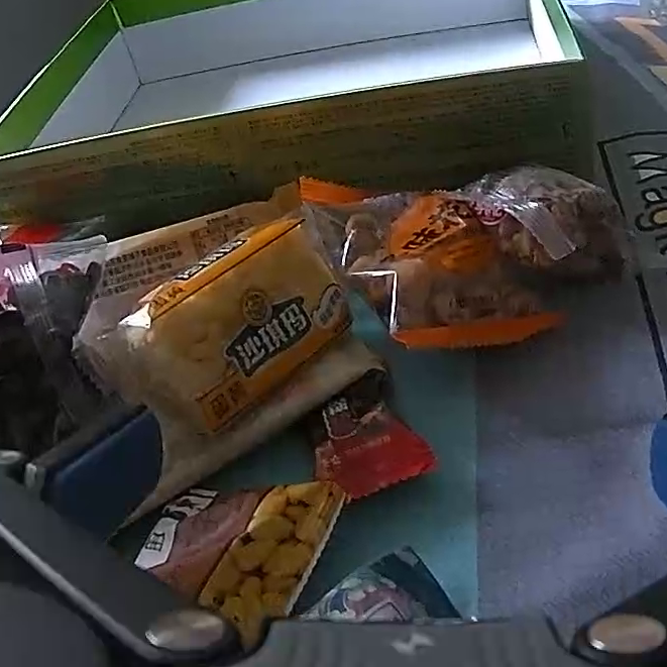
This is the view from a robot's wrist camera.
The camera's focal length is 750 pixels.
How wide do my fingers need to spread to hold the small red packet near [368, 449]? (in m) 0.031 m.
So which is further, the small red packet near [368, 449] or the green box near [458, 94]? The green box.
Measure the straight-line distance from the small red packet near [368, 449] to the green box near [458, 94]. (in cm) 13.3 cm.
